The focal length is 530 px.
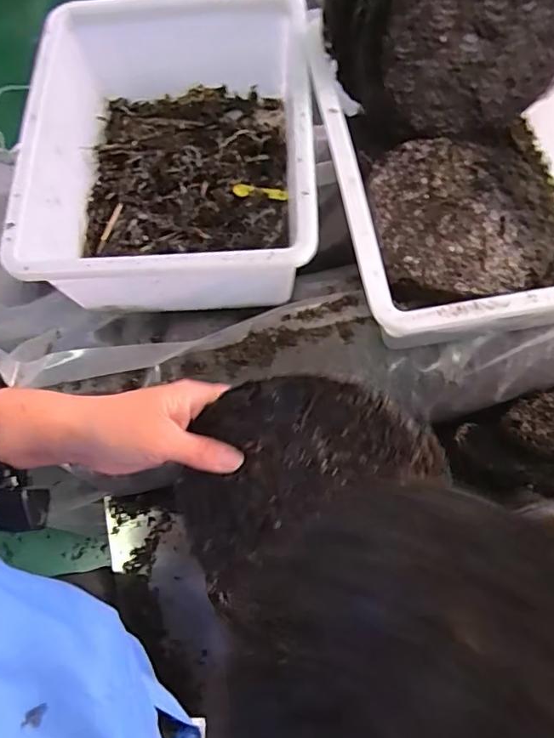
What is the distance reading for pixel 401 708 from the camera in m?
0.170

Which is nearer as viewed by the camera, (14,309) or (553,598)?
(553,598)

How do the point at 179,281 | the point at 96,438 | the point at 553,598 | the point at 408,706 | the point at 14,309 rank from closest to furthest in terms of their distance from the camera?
the point at 553,598, the point at 408,706, the point at 96,438, the point at 179,281, the point at 14,309

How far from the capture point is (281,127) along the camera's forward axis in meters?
0.671

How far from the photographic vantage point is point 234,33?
0.630 m

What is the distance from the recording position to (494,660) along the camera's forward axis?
15.6 cm

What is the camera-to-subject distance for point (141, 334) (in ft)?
1.944

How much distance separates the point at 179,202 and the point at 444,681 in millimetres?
553

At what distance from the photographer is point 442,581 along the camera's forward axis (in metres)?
0.164

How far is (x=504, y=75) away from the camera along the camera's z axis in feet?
1.859

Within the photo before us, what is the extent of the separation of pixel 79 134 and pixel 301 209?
0.913ft

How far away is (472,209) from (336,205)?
0.163 meters

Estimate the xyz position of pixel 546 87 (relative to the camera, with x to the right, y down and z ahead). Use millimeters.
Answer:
(287, -289, 584)

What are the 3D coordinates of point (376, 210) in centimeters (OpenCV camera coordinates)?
(10.2, -15.2, 55.1)

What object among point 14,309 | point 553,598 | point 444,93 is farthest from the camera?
point 14,309

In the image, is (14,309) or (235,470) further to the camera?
(14,309)

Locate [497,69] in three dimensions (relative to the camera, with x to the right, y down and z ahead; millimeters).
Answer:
(223, -292, 560)

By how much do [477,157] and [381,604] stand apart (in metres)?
0.538

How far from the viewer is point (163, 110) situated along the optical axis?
682 millimetres

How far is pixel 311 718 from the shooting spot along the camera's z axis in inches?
7.37

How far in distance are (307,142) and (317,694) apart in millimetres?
463

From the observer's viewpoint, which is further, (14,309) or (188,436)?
(14,309)

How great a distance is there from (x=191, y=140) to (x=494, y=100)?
0.334 metres
